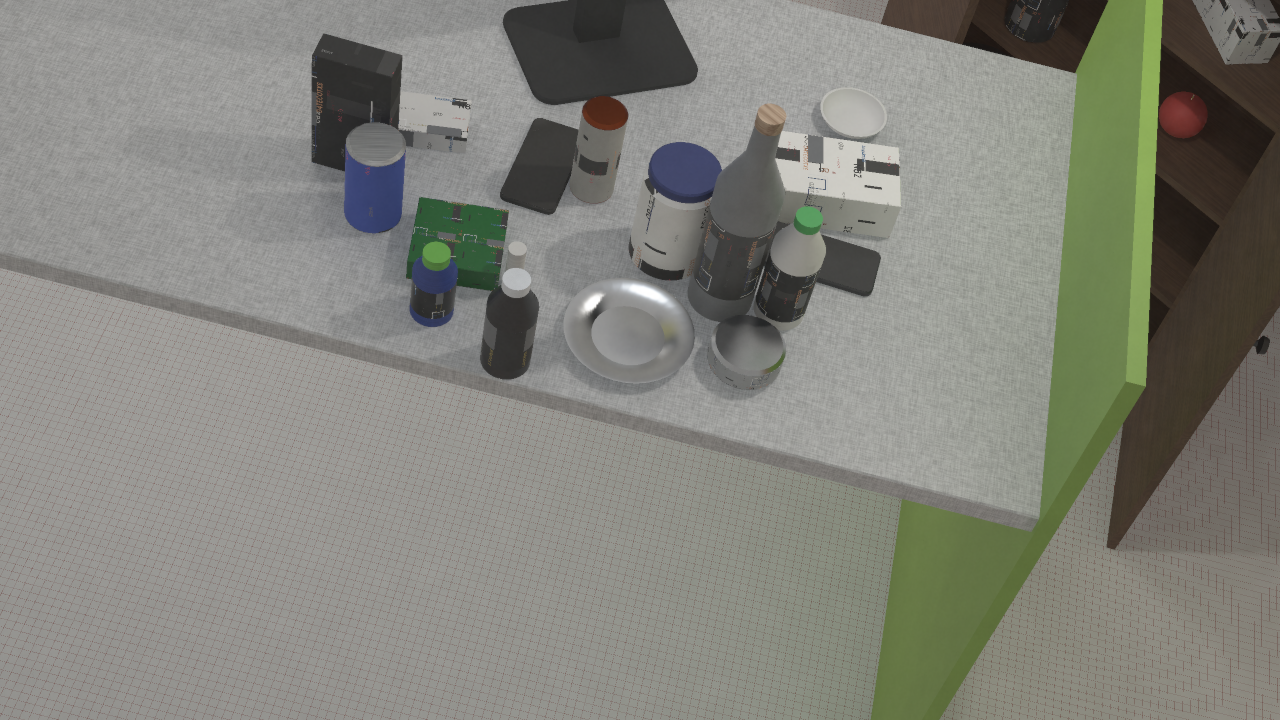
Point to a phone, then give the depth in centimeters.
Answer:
(541, 167), 220.4 centimeters

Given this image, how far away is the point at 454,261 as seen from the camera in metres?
2.068

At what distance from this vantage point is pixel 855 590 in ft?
9.580

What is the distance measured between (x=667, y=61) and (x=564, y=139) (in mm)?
198

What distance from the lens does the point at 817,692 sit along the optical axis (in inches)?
110.31

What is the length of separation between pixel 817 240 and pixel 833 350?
0.152m

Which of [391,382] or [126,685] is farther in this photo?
[391,382]

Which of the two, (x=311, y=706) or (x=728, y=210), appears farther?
(x=311, y=706)

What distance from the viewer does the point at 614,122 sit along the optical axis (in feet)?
6.859

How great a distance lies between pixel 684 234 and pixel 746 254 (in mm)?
86

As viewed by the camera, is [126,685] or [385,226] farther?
[126,685]

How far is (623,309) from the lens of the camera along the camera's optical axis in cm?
209.8

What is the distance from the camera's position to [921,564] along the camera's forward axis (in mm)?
2689

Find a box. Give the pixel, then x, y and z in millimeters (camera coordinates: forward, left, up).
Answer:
[840, 182], at (2191, -238, 211)

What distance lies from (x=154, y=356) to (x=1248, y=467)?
6.085 feet

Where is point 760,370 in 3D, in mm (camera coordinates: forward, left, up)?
(2035, -133, -12)

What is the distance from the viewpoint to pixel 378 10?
7.660 ft

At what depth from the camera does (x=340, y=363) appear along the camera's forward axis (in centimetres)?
303.7

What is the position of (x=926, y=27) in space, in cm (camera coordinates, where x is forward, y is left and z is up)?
(299.5, -46.5, 53.9)
